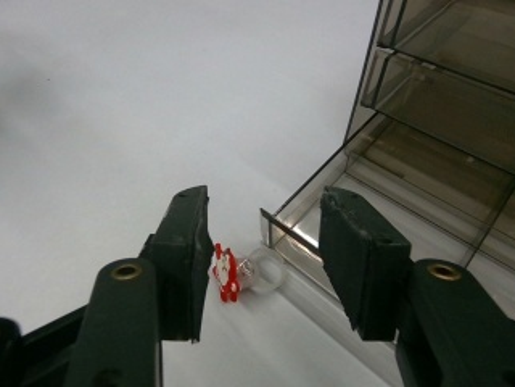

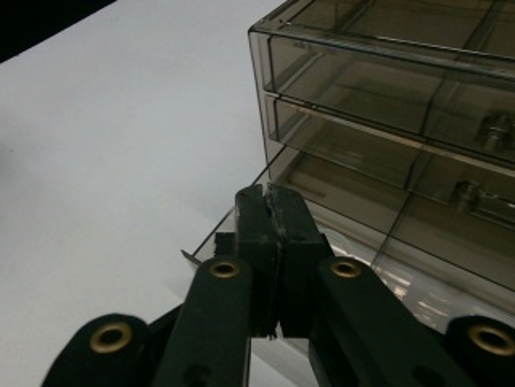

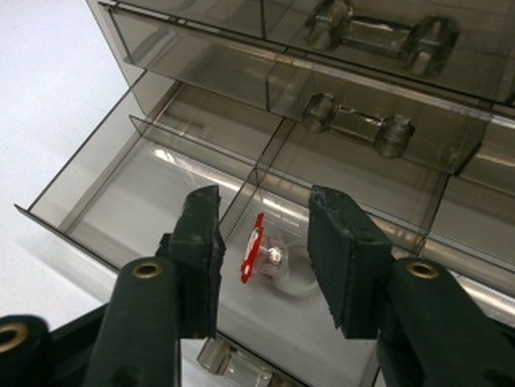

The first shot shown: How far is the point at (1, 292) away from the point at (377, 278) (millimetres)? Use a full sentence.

The real-world distance between the point at (1, 292) and the point at (377, 278) is approximately 177 mm.

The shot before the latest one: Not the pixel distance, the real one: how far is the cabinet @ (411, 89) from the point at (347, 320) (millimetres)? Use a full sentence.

The distance separating the cabinet @ (411, 89) and the point at (347, 320) is roughly 107 mm.

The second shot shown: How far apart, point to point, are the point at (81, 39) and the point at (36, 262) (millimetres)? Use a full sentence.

The distance of the point at (81, 39) from the point at (36, 262) is about 337 mm.

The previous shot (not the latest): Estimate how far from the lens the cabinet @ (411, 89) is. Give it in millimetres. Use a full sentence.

In camera coordinates, the cabinet @ (411, 89) has a depth of 135 mm.

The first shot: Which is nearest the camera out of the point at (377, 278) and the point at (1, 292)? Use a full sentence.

Weighing the point at (377, 278) against the point at (1, 292) for camera distance, the nearer is the point at (377, 278).

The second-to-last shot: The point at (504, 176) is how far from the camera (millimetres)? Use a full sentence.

The distance between the lens and the point at (504, 176) is 135 mm.

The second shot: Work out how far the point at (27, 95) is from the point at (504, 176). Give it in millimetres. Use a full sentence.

In the real scene, the point at (27, 95) and the point at (504, 176) are separated by 417 mm, point to point.

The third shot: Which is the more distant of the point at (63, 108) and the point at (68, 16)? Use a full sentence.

Of the point at (63, 108) and the point at (68, 16), the camera is farther from the point at (68, 16).

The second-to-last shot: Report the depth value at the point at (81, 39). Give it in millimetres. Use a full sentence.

The camera is separated from the point at (81, 39) by 435 mm.

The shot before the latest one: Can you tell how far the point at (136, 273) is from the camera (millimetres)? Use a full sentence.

The point at (136, 273) sits 202 mm from the camera.

